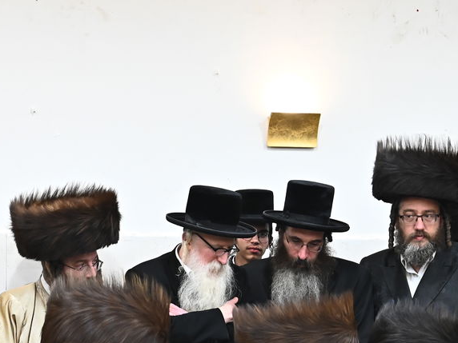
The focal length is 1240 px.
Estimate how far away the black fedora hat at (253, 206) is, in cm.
440.0
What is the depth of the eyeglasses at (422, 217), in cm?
414.6
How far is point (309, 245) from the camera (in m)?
4.218
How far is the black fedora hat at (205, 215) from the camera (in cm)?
408.0
